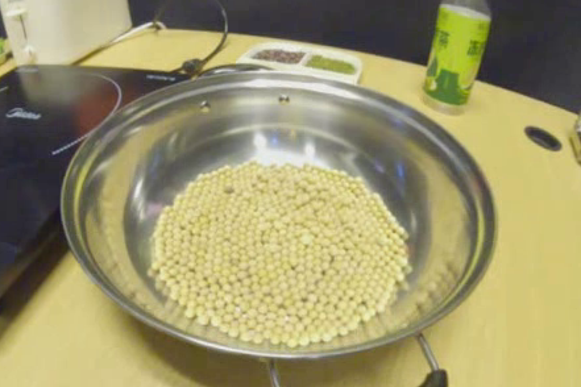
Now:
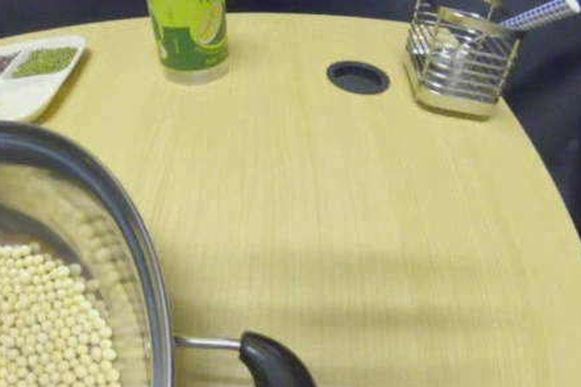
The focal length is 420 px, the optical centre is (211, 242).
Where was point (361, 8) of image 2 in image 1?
[535, 93]
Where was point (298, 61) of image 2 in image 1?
[505, 118]
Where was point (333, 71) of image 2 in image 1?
[528, 131]
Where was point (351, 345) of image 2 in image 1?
[552, 277]
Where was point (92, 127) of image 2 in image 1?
hidden
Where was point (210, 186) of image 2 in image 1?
hidden
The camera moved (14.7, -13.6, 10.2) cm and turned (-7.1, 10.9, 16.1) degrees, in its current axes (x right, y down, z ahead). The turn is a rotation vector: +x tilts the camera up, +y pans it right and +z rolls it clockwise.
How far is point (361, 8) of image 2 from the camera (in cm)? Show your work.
Match in image 1: (535, 93)
Lens distortion: too large to triangulate
Depth by eye ≈ 48.3 cm
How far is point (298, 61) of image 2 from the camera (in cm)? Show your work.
Match in image 1: (505, 118)
Lens distortion: too large to triangulate
Depth by eye ≈ 35.7 cm
